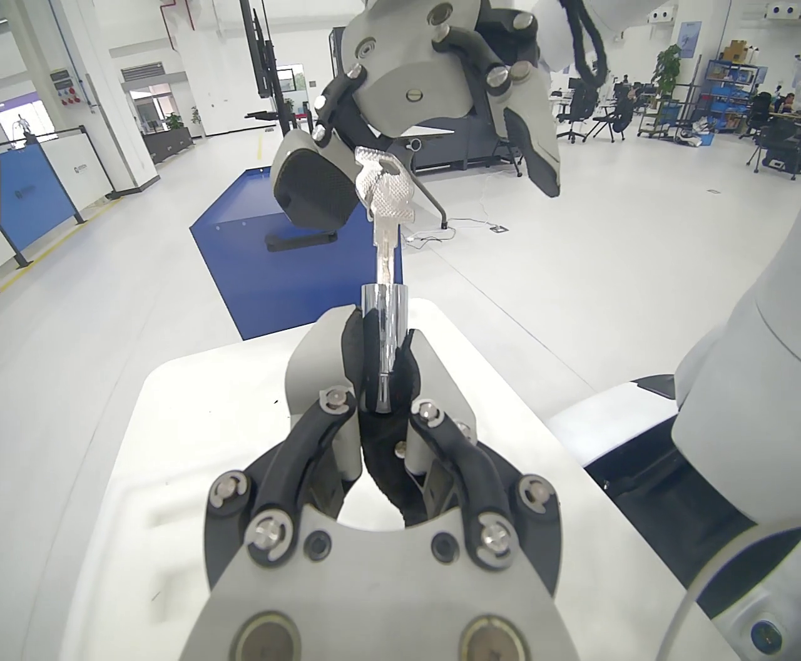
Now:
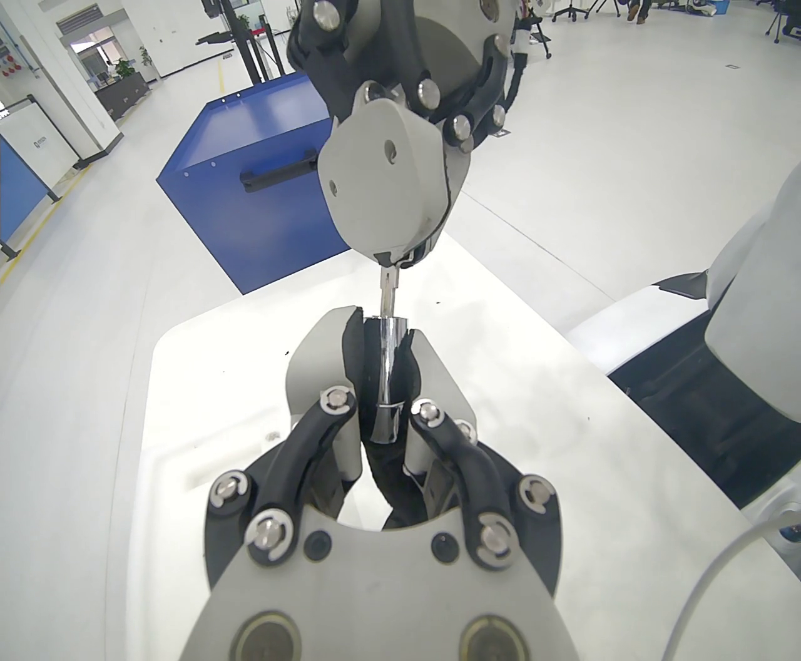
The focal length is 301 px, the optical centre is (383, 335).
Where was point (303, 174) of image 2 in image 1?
[321, 244]
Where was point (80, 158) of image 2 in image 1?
[114, 189]
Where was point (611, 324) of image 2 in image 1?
[590, 415]
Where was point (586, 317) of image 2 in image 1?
[570, 406]
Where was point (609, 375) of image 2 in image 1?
[586, 467]
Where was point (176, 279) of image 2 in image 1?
[178, 315]
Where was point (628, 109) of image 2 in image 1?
[615, 222]
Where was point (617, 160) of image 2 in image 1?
[603, 265]
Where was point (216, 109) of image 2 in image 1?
[253, 176]
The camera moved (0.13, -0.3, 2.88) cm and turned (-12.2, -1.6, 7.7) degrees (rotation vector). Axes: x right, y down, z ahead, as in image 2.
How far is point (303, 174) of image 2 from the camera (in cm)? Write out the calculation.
In image 1: (321, 244)
Lens distortion: small
Corrected for the turn = (321, 244) rotated by (12.2, 1.6, -7.7) degrees = (307, 179)
Disparity in y = 179 - 174 = 5 px, too small to triangulate
Estimated depth ≈ 52.1 cm
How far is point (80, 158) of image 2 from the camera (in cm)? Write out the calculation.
In image 1: (114, 189)
Lens distortion: too large to triangulate
Estimated depth ≈ 422.6 cm
